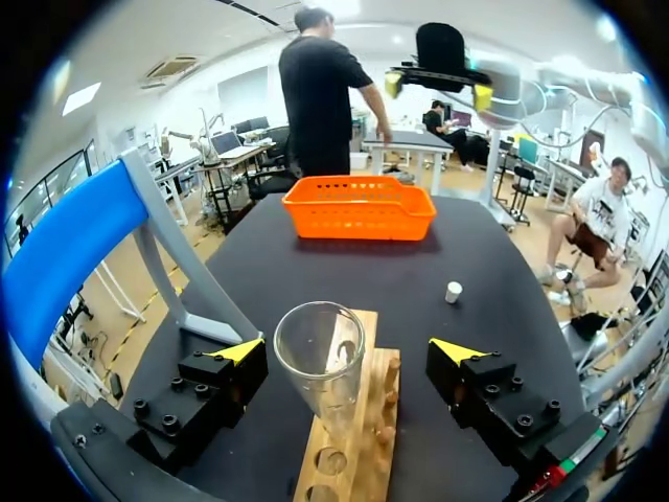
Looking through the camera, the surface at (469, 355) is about 0.07 m away.
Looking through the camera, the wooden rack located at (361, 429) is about 0.12 m away.
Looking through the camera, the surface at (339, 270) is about 0.38 m away.
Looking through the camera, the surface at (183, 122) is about 3.38 m away.
